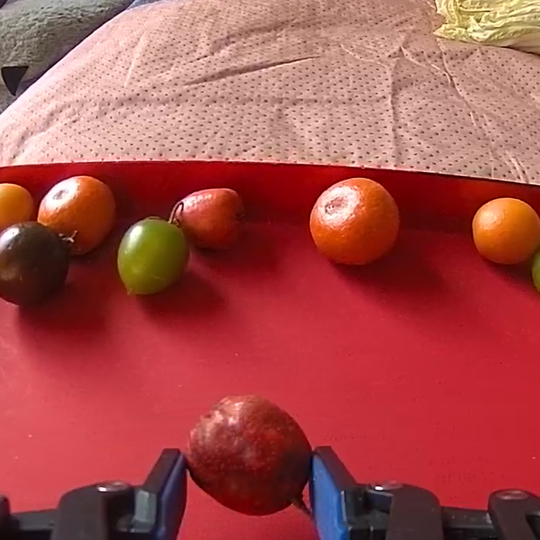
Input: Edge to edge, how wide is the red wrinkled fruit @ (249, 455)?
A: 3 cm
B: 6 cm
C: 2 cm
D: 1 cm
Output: A
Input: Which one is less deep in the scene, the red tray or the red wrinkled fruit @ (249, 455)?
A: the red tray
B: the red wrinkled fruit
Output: B
